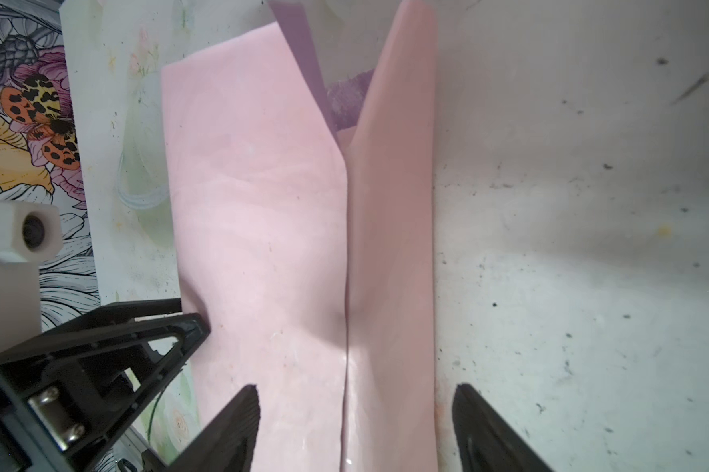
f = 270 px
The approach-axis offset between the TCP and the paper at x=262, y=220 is 5 centimeters.
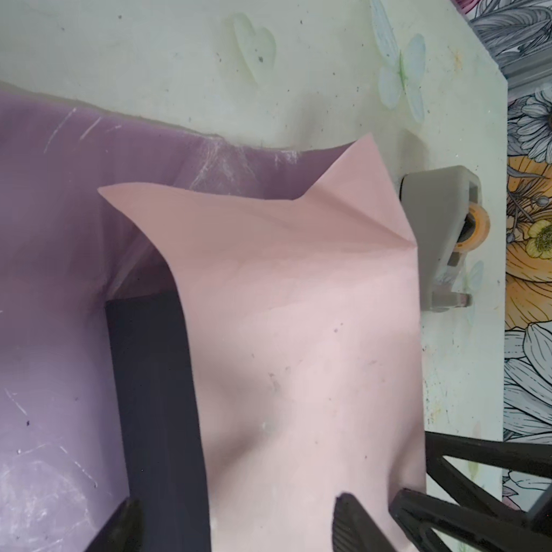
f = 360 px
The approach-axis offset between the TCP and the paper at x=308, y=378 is 4 centimeters.
